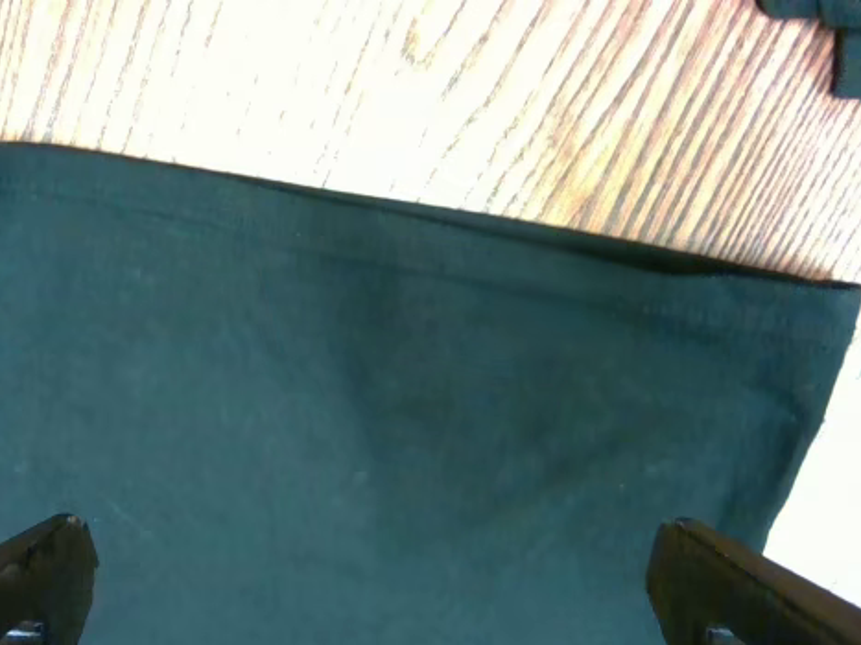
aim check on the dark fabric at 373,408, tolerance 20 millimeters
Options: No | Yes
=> No
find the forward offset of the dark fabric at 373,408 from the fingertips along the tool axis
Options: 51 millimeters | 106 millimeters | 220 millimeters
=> 106 millimeters
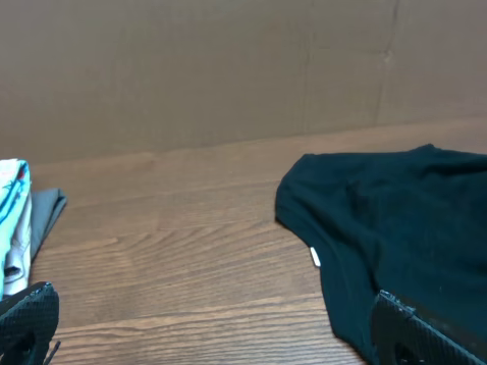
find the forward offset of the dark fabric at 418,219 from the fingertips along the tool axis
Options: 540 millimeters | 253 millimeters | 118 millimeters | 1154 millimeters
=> 253 millimeters
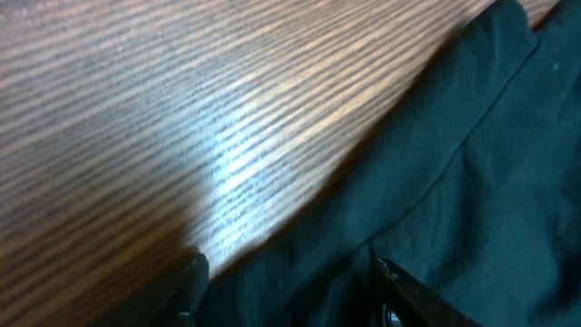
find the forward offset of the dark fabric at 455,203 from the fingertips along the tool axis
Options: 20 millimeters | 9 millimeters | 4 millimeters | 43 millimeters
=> 43 millimeters
